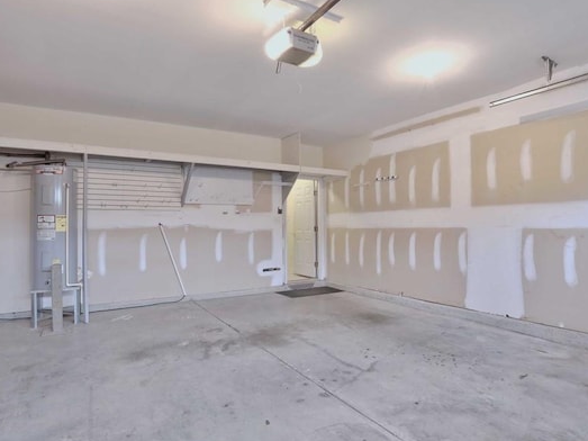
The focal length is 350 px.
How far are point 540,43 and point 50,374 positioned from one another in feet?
16.1

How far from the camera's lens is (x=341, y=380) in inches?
103

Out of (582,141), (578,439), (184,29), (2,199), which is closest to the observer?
(578,439)

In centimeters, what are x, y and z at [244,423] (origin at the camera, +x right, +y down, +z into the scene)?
(-29, 120, 202)

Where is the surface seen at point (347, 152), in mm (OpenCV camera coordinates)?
(964, -1228, 6355)

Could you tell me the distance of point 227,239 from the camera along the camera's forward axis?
578 cm

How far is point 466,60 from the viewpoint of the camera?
339 cm

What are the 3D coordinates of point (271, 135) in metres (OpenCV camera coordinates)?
(-0.41, -1.49, 6.13)

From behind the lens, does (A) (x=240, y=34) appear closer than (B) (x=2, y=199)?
Yes

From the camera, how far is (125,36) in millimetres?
2828

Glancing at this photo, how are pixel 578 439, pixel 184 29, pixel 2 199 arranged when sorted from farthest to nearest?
pixel 2 199
pixel 184 29
pixel 578 439

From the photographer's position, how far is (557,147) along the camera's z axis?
3716 mm

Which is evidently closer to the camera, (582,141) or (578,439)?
(578,439)

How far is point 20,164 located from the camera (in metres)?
4.14

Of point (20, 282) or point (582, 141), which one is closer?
point (582, 141)

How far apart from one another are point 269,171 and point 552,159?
397cm

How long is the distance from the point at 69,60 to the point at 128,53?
0.62 metres

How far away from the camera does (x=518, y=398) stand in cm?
240

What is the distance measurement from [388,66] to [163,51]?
2.14m

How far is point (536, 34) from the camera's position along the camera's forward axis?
2.96 meters

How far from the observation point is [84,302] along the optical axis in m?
4.18

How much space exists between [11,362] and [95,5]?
2949mm

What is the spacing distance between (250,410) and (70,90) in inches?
155
